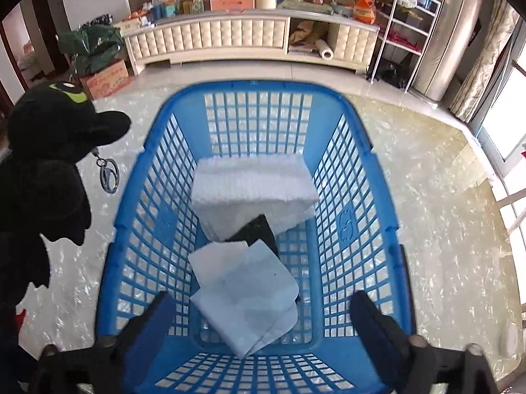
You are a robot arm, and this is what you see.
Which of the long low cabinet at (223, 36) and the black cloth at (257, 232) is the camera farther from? The farther one is the long low cabinet.
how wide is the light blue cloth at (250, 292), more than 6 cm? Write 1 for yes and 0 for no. 1
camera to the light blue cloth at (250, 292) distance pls Close to 19.1 cm.
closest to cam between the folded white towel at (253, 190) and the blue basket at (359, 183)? Pretty sure it's the blue basket.
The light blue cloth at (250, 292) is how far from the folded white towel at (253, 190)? Looks like 9.3 cm.
